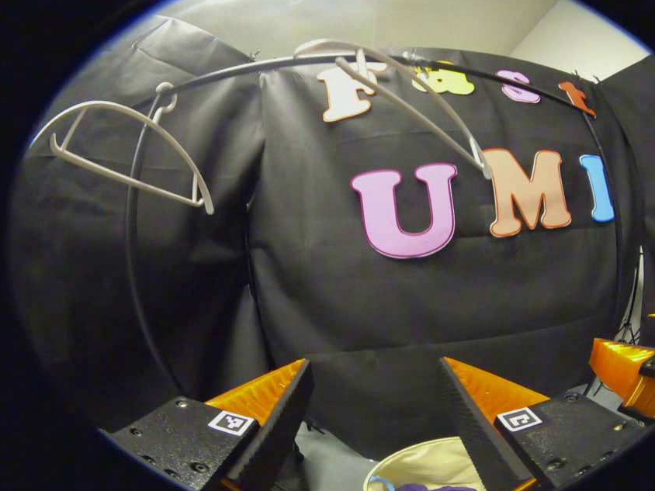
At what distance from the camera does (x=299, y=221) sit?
69.8 centimetres

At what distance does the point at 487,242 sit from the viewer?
0.568 m

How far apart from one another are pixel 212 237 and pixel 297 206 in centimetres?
26.2

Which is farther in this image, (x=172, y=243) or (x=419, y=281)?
(x=419, y=281)

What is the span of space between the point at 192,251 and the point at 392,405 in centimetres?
74.0

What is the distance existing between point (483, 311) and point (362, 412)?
52.3 centimetres

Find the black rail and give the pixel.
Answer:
[249,67]

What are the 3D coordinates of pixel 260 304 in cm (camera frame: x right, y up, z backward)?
(-20.5, -19.6, -70.6)

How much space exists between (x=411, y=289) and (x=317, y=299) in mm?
256

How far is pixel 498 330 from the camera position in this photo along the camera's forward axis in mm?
541

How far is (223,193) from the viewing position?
1.980ft

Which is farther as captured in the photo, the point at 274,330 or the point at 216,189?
the point at 274,330

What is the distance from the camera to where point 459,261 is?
58.9 centimetres

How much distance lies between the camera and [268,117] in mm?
764

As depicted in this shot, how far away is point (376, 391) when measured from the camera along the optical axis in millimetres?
613

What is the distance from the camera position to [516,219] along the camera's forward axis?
53.6cm

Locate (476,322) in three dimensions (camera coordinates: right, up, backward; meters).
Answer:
(0.402, -0.243, -0.561)

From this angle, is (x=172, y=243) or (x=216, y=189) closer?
(x=172, y=243)
